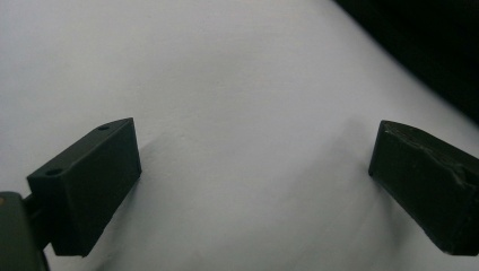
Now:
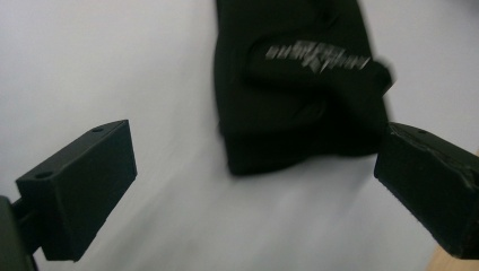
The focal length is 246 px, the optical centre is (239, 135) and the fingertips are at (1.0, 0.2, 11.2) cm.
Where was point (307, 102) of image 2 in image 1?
[403, 47]
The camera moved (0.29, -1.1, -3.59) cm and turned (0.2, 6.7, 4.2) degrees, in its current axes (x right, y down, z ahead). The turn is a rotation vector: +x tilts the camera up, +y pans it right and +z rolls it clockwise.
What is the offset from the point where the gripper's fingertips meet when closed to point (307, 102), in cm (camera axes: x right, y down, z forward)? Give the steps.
Match in image 1: (403, 47)
Lens distortion: small
With the camera's turn undone = (403, 47) rotated by (-0.2, -6.7, -4.2) degrees = (358, 44)
Disparity in y = 44 - 102 = -58 px
Pixels from centre = 44 - 135 = -91 px
Depth = (focal length * move down - pixels from centre * move ahead) / disparity = (246 * (-1.1) - (-91) * (-3.59)) / (-58) = (-270.6 - 326.69) / (-58) = -597.29 / (-58) = 10.3 cm
Right of the camera = (x - centre x) * depth / focal length = (307 - 239) * 10.3 / 246 = 2.8 cm
Down from the camera = (y - centre y) * depth / focal length = (102 - 135) * 10.3 / 246 = -1.4 cm
Offset = (right, down, depth) - fingertips = (2.8, -1.4, 10.3) - (1.0, 0.2, 11.2) = (1.8, -1.6, -0.9) cm
Between the fingers? maybe
